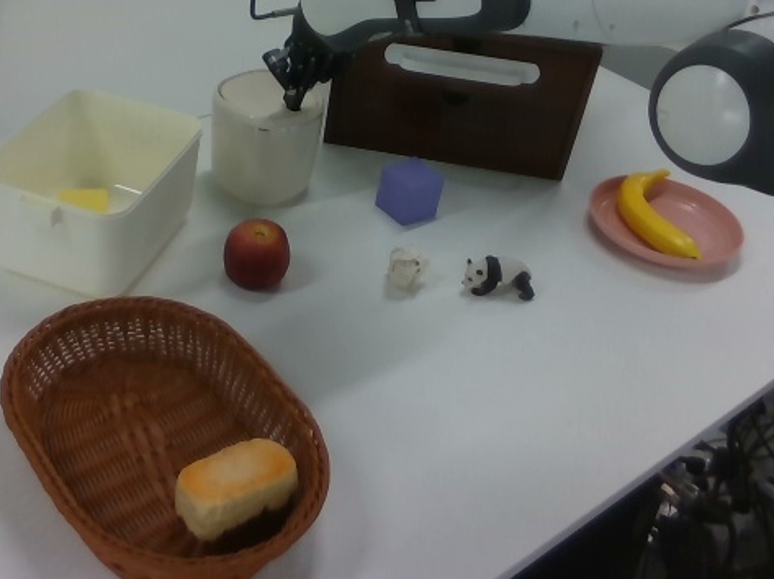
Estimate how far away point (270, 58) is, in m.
1.163
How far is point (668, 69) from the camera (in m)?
0.683
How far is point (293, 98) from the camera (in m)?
1.239
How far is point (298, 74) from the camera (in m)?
1.198
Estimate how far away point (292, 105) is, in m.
1.246
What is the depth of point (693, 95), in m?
0.654
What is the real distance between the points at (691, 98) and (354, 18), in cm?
34.4
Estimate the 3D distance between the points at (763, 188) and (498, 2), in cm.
25.3
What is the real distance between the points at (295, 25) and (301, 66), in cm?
5.9
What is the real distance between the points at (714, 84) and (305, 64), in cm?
59.1
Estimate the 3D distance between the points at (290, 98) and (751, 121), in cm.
66.9
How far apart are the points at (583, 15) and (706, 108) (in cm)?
16.4
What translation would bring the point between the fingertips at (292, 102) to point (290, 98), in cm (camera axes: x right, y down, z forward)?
-0.3, -0.2, -2.1
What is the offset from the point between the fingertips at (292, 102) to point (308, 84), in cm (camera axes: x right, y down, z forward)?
1.9, -1.9, -3.9
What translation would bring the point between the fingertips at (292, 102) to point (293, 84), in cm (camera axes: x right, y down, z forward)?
0.1, -1.8, -4.5
